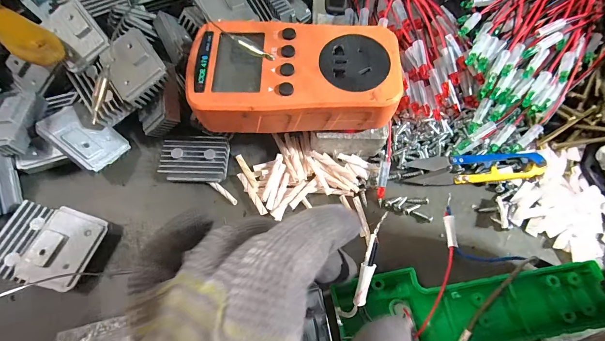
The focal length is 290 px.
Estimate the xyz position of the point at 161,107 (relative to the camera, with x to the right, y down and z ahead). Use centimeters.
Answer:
(-9.3, -4.1, 19.4)

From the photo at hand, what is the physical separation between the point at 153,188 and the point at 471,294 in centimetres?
22.2

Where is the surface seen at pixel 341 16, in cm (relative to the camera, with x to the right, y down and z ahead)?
(3.1, -12.1, 23.1)

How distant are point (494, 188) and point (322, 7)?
195 millimetres

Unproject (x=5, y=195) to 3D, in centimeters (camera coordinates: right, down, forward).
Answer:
(-20.1, 1.7, 19.8)

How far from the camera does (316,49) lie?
0.180 metres

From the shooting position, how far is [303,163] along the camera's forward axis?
0.718 feet

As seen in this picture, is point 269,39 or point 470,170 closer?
point 269,39

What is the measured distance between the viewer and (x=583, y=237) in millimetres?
204

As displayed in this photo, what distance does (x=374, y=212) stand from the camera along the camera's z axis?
0.215 m

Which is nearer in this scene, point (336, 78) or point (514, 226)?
point (336, 78)

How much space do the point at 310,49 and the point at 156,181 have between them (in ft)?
0.478

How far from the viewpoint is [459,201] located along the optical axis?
8.63 inches

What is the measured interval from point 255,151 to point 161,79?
8.0cm

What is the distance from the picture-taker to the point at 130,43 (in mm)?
187

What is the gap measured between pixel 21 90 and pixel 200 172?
5.28 inches

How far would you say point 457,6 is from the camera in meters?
0.232

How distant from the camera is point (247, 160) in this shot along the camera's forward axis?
22.8 cm

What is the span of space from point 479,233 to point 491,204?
0.025 metres

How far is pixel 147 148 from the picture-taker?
0.228 meters

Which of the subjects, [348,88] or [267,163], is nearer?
[348,88]
